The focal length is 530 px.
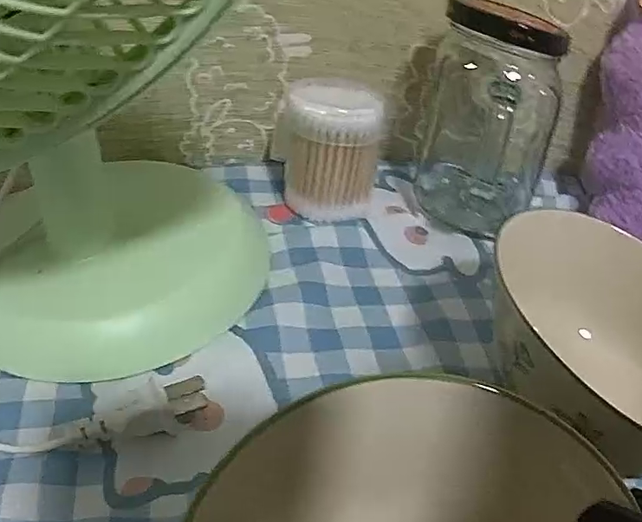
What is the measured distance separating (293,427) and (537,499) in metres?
0.08

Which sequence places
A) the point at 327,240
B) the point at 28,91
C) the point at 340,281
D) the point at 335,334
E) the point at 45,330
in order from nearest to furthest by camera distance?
the point at 28,91 → the point at 45,330 → the point at 335,334 → the point at 340,281 → the point at 327,240

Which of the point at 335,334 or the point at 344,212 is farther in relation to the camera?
the point at 344,212

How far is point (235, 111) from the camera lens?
0.34m

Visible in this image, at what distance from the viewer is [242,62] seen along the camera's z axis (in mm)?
326

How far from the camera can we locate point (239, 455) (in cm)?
11.6

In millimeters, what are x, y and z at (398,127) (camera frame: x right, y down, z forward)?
(59, -97, 376)

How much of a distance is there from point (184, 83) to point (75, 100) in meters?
0.20

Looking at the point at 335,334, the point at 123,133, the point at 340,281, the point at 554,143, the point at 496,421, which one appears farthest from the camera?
the point at 554,143

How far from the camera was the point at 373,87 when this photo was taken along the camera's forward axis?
35.4 centimetres

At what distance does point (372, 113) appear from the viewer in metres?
0.29

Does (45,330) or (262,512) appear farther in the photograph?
(45,330)

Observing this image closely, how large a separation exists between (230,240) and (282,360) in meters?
0.07

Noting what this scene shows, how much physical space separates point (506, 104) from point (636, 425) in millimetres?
186

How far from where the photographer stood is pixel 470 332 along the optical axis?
0.26 m

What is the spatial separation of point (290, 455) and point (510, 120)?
22.8 centimetres

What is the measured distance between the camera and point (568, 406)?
0.16 m

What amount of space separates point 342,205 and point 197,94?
11.7 cm

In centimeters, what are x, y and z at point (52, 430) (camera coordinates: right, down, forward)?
(-10.6, 6.5, 18.4)

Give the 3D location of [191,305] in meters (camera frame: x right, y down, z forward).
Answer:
(-0.057, 0.019, 0.230)

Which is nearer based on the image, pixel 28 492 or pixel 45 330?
pixel 28 492

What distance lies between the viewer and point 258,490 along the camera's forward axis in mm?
119

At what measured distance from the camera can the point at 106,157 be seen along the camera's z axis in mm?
338
